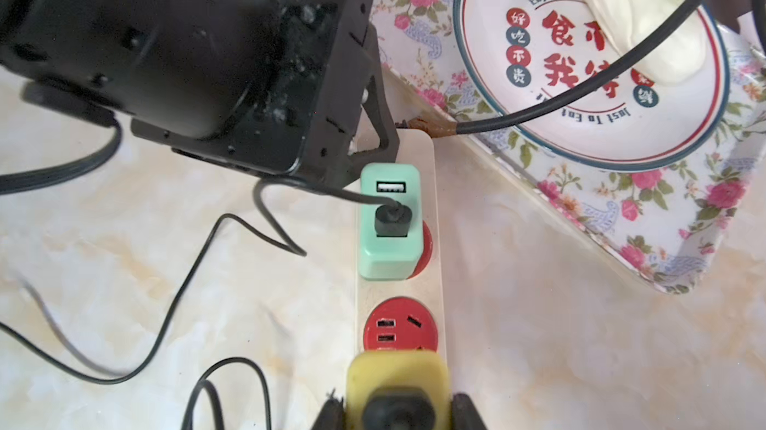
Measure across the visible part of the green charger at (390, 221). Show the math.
True size ~ 2.7 cm
Endpoints: (359, 221), (422, 221)
Size in pixels = 422 - 359 = 63 px
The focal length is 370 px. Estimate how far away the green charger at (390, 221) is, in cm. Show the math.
Depth = focal length * true size / size in pixels = 370 * 2.7 / 63 = 15.9 cm
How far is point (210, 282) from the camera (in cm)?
21.4
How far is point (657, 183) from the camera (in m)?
0.257
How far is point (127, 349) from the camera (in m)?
0.199
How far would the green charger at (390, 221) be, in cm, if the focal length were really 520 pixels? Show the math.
Depth = focal length * true size / size in pixels = 520 * 2.7 / 63 = 22.3 cm
